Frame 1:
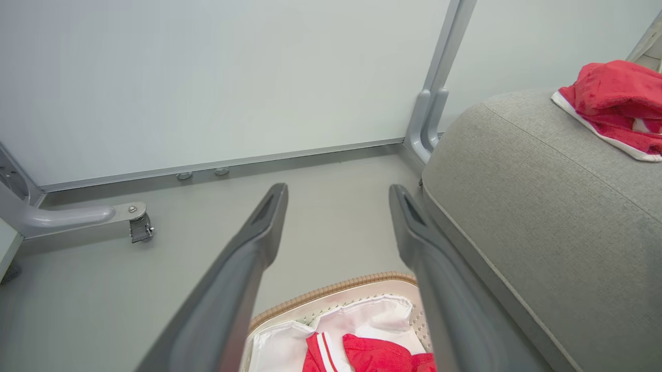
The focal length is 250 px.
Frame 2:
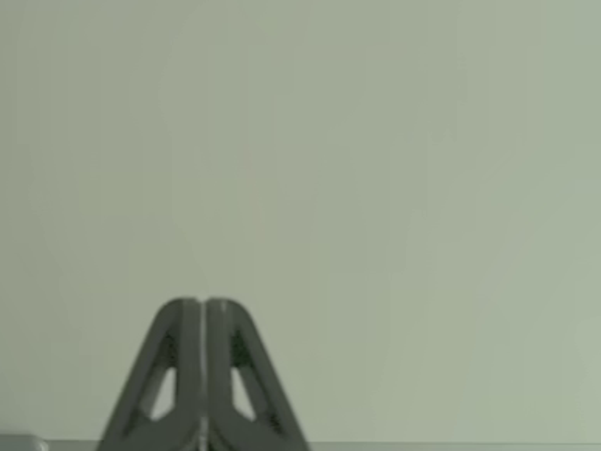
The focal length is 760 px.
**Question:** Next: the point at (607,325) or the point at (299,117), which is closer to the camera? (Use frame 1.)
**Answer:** The point at (607,325).

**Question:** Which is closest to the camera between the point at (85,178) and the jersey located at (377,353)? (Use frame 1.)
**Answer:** The jersey located at (377,353).

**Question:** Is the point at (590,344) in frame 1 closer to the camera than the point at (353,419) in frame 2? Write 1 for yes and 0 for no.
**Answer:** 1

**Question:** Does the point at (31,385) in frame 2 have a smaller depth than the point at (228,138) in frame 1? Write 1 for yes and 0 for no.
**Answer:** 0

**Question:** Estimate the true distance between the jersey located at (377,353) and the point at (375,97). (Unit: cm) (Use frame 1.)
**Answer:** About 57.3 cm.

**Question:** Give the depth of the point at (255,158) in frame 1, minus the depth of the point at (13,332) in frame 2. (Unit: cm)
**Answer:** -12.1 cm.

